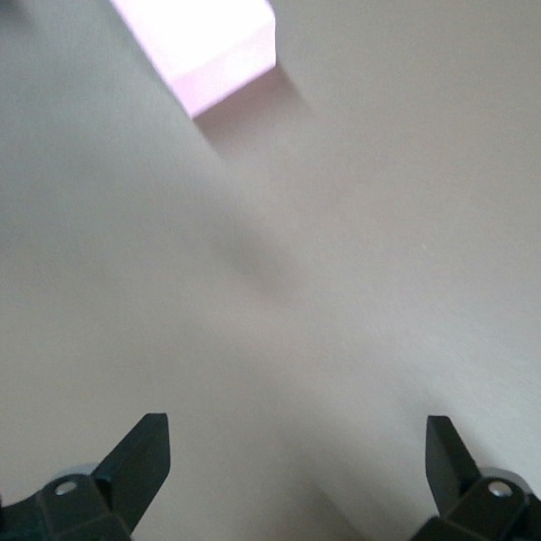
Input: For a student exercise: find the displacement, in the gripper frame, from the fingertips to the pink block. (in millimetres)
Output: Left by 47 millimetres, up by 168 millimetres, forward by 62 millimetres
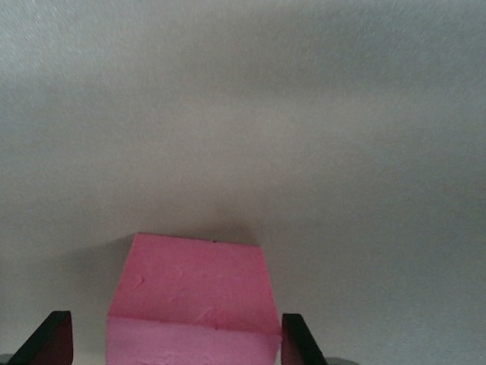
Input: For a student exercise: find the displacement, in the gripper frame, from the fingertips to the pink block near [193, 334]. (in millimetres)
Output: Right by 8 millimetres, up by 17 millimetres, back by 32 millimetres
